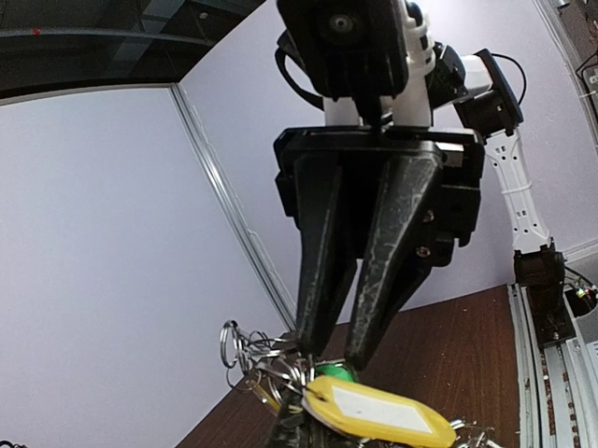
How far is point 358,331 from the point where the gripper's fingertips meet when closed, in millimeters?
26

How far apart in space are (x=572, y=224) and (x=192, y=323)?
98.1 centimetres

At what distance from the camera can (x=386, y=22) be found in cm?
7.8

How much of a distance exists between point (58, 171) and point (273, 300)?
0.76m

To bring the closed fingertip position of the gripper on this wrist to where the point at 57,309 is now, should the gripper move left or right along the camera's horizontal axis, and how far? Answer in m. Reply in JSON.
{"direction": "left", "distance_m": 0.532}

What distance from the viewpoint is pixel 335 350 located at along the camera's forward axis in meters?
0.75

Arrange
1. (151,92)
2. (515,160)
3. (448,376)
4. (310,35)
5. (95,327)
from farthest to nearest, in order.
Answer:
(151,92), (95,327), (448,376), (515,160), (310,35)

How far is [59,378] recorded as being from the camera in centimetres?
45.7

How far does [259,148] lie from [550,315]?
0.83 meters

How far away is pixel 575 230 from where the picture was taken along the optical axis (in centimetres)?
55.2

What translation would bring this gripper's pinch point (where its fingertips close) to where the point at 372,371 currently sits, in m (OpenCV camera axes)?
(0.132, 0.234, 0.508)

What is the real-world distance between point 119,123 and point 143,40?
232.4 centimetres

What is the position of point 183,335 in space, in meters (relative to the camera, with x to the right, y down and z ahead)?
(-0.321, 0.264, 0.740)

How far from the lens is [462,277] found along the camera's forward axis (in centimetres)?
70.1

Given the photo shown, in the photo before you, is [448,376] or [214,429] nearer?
[448,376]

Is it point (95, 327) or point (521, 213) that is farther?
point (95, 327)

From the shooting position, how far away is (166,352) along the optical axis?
2.241 ft

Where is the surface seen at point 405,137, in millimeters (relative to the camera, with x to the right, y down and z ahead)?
(44, -43, 133)

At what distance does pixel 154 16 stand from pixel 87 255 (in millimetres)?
2674

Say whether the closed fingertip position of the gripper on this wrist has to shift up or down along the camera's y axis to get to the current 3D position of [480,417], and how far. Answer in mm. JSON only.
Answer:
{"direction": "down", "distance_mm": 210}

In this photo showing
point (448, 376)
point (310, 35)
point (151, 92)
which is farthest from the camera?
point (151, 92)

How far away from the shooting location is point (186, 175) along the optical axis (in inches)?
36.20

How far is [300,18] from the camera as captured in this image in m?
0.08

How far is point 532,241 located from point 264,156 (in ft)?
2.36

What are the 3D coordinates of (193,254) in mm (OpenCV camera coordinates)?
(-324, 60, 852)

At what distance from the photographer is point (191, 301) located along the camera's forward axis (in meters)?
0.79
